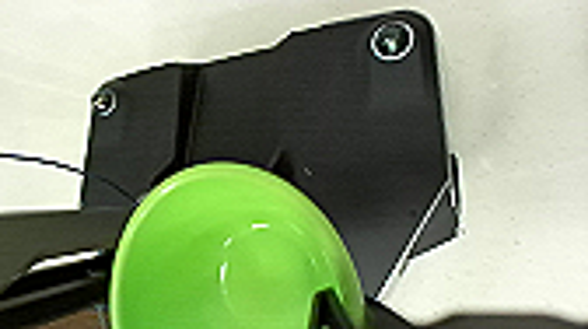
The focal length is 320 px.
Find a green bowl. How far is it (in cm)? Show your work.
Pixel: (229, 253)
Edge pixels: (120, 245), (344, 245)
Span in pixels = 344 - 120 = 224 px
Actual span ≈ 11.1 cm
Distance = focal length · actual span / span in pixels = 320 · 11.1 / 224 = 15.9 cm
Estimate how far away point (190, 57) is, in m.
0.900
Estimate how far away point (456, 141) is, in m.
0.644
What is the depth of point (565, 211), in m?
0.578
